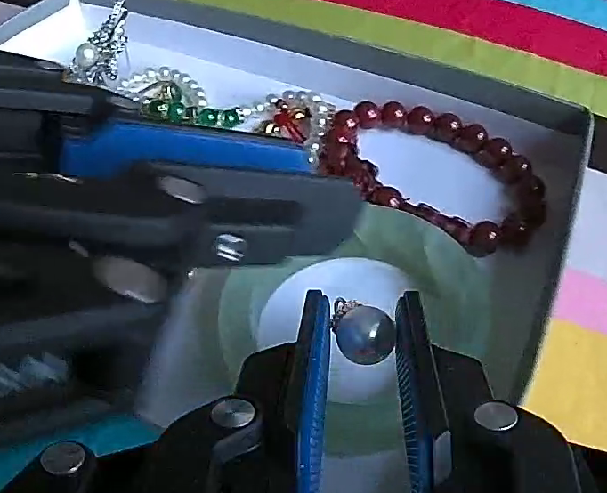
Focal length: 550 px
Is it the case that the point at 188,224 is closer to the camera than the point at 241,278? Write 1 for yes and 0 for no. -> 1
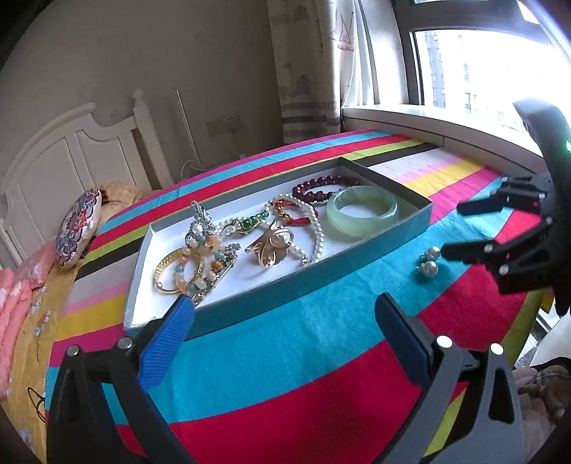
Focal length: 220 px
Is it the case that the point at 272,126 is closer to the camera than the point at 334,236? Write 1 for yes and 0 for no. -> 0
